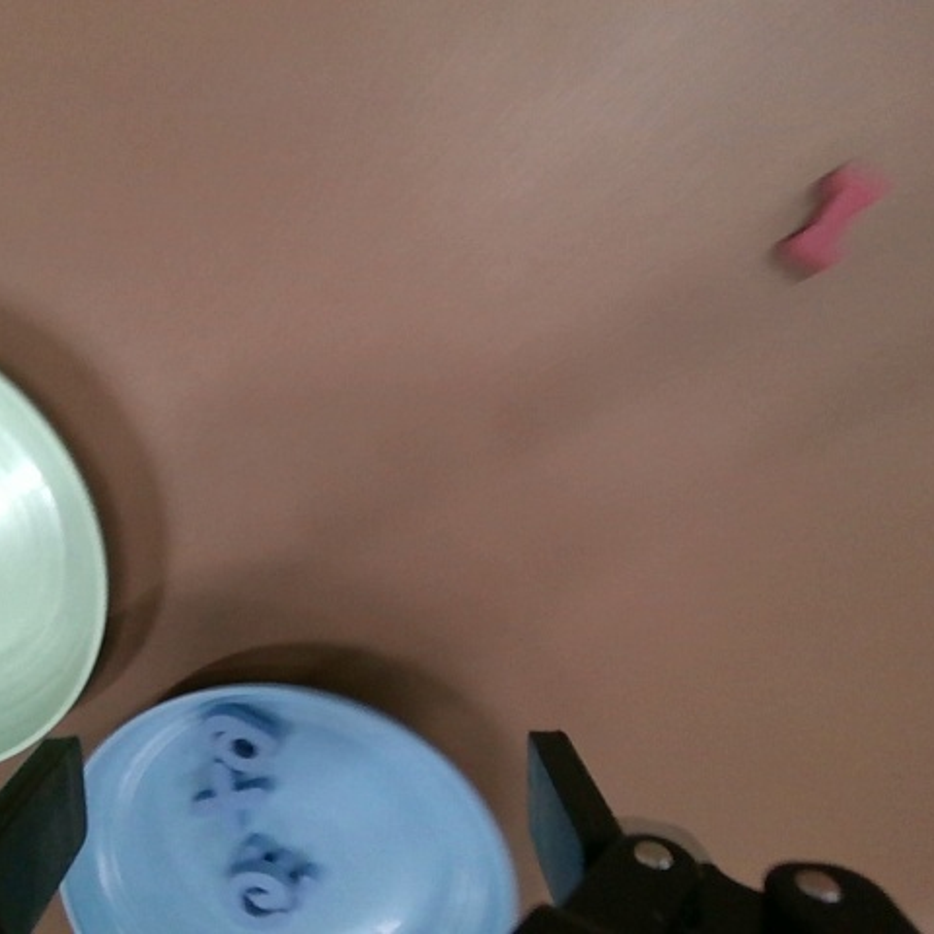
Could you tell me how far to the left or right the blue plate near 251,806 is from the fingers?
a) 3 centimeters left
b) 3 centimeters right
a)
In the gripper's camera frame: up or down to point at the blue plate near 251,806?
a) down
b) up
a)
Does the TCP fall short of the blue plate near 251,806 after 22 centimeters along its heading?
a) No
b) Yes
a)
